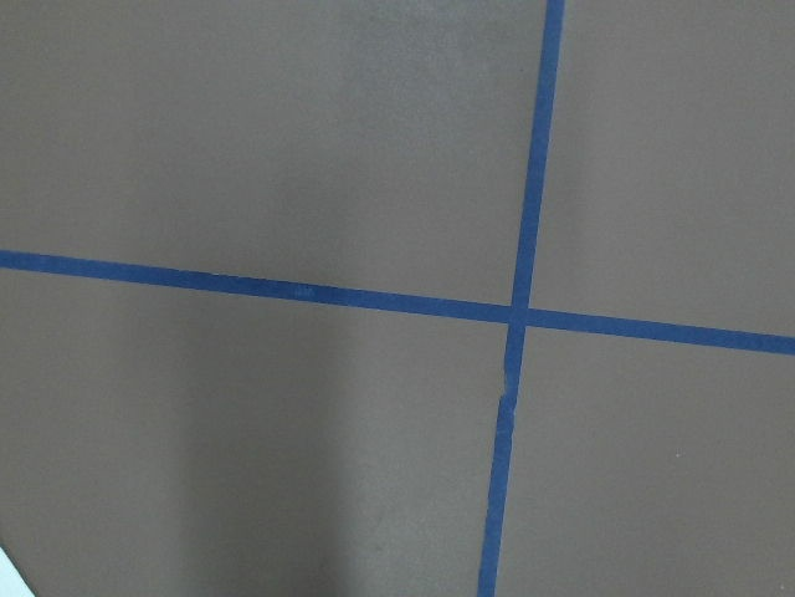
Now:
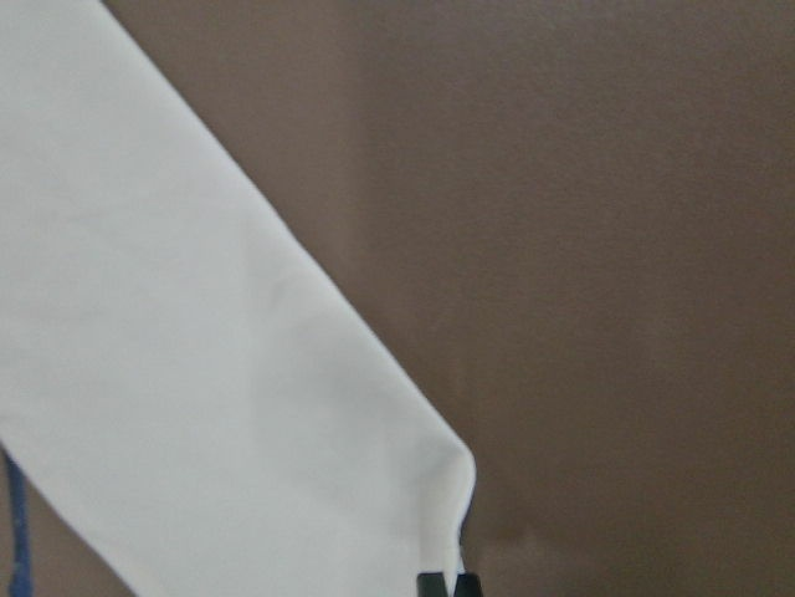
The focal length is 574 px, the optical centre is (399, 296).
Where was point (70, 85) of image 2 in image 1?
out of view
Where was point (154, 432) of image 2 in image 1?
out of view
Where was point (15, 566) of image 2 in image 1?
out of view
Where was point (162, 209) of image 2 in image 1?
out of view
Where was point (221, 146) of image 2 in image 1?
out of view
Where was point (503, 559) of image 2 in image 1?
out of view
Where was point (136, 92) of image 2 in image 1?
out of view
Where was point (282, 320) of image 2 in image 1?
out of view
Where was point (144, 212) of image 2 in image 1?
out of view
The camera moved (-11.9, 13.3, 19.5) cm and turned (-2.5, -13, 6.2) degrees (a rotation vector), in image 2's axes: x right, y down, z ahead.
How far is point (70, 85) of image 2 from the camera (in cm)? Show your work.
Same point in image 1: out of view, so can't triangulate
Depth by eye ~ 18.5 cm
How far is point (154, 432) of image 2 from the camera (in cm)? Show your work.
Same point in image 1: out of view, so can't triangulate
Depth by eye ~ 18.8 cm
